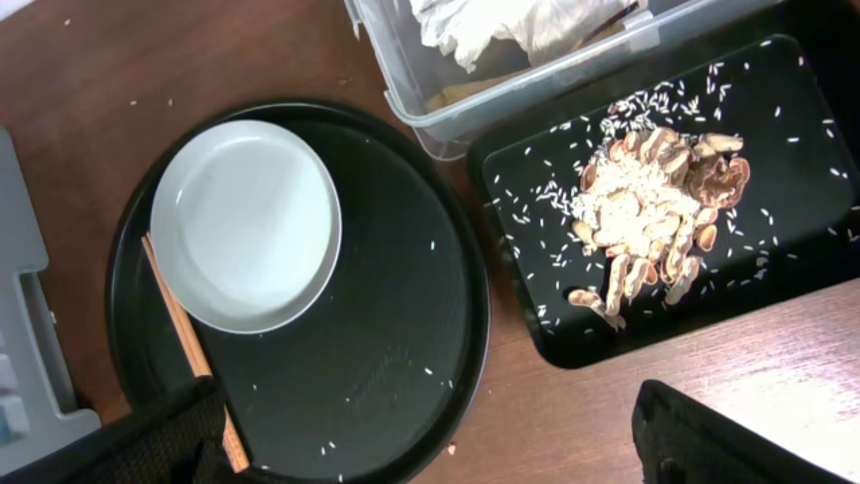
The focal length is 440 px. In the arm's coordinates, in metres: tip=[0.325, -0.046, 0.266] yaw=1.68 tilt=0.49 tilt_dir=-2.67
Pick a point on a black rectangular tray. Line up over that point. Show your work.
Black rectangular tray: at (753, 269)
Spot straight below the gripper: (487, 294)
Gap right in the image ≈ 0.197 m
Gap up in the image ≈ 0.024 m
Image right, in the arm's axes = (cos(yaw), sin(yaw)) = (cos(1.68), sin(1.68)) = (-0.109, 0.994)
Image up, in the arm's axes = (-sin(yaw), cos(yaw)) = (-0.994, -0.109)
Move = gap right × image right + gap up × image up = 0.197 × (-0.109, 0.994) + 0.024 × (-0.994, -0.109) = (-0.045, 0.193) m
New position = tip + move = (0.325, -0.046) + (-0.045, 0.193) = (0.280, 0.147) m
Length of the move = √((-0.045)² + 0.193²) = 0.198 m
Lined up before the move (within 0.02 m)? 0.198 ≥ 0.02, so no
